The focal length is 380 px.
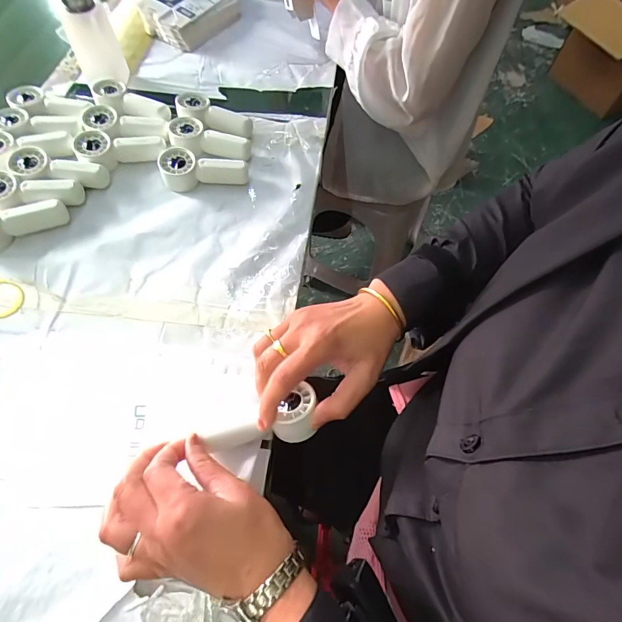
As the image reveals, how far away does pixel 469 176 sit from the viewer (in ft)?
4.972

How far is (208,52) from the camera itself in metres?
0.654

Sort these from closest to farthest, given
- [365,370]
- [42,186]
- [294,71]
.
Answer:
[365,370], [42,186], [294,71]

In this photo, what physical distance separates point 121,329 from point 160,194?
200 millimetres

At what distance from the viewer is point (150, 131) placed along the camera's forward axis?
525 millimetres

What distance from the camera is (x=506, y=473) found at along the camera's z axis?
0.176 metres

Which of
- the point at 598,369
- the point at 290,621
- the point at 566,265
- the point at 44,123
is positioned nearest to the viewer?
the point at 598,369

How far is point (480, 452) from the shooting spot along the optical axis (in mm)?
188

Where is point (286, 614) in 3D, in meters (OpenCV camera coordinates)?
(-0.015, 0.190, 0.239)

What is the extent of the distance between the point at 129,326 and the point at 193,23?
0.549 meters

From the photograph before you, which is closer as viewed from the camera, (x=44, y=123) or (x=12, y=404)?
(x=12, y=404)

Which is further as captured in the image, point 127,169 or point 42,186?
point 127,169

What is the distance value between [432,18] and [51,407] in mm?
630

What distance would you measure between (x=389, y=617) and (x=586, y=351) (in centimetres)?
23.4

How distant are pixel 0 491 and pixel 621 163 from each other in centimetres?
51.1

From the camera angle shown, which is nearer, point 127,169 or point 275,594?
point 275,594

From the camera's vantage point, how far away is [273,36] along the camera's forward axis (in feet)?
2.264

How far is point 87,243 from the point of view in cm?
45.3

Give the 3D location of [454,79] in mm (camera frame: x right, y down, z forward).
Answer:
(216, -347, 573)

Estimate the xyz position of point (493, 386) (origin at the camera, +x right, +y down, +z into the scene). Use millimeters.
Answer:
(93, 39, 195)

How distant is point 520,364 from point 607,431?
0.151ft

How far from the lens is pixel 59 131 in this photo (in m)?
0.509

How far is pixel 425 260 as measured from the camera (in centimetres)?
36.4
